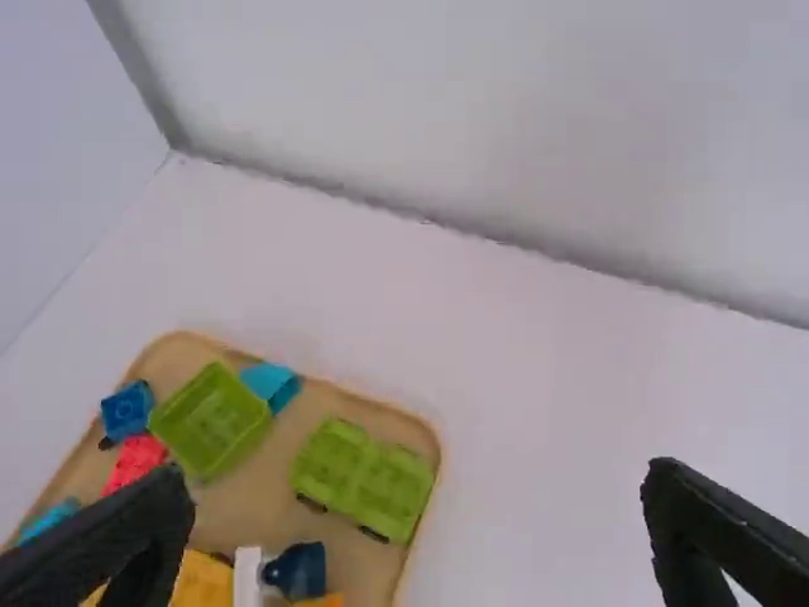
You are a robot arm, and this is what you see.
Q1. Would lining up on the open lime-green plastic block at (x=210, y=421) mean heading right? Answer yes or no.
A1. no

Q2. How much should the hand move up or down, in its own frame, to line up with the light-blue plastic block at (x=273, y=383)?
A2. 0.144 m down

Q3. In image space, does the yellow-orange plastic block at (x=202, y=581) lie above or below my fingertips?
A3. below

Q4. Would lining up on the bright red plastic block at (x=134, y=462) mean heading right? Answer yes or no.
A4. no

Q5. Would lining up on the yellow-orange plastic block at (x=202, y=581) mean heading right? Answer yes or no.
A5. no

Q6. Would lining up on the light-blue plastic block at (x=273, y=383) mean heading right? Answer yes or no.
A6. no

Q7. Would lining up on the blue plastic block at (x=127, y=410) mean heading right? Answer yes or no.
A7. no

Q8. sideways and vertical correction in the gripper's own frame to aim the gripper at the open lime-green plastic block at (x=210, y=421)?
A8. 0.152 m left, 0.162 m down

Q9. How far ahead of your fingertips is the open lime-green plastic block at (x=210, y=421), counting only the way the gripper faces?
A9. roughly 0.219 m

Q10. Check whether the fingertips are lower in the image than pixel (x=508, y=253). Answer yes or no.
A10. yes

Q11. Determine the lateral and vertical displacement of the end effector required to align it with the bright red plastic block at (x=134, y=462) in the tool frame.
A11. 0.210 m left, 0.191 m down

